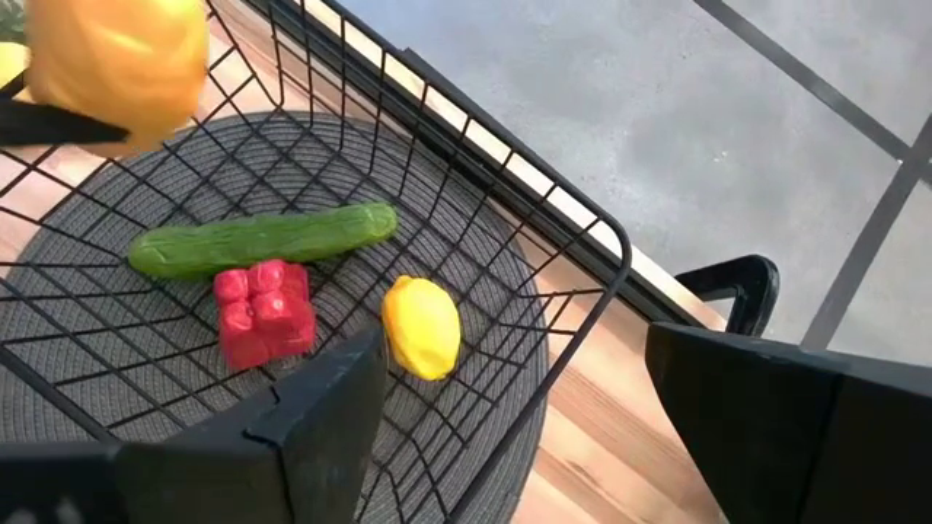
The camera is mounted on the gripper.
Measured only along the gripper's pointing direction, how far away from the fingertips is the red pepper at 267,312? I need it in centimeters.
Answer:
14.4 cm.
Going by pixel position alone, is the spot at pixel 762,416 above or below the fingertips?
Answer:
Below.
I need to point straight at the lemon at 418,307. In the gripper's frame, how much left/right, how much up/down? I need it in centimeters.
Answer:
Left: 4.7 cm; down: 7.7 cm.
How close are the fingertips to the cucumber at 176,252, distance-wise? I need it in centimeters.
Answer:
27.1 cm.
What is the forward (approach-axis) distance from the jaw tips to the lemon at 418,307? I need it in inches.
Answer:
7.0 in.
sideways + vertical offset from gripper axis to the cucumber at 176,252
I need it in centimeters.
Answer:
Left: 19.8 cm; down: 4.1 cm.
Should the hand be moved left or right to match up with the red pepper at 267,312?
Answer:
Left.
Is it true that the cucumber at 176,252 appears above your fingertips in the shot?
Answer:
Yes.
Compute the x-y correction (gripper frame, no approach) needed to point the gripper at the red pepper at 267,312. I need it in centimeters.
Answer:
Left: 12.9 cm; down: 6.4 cm.
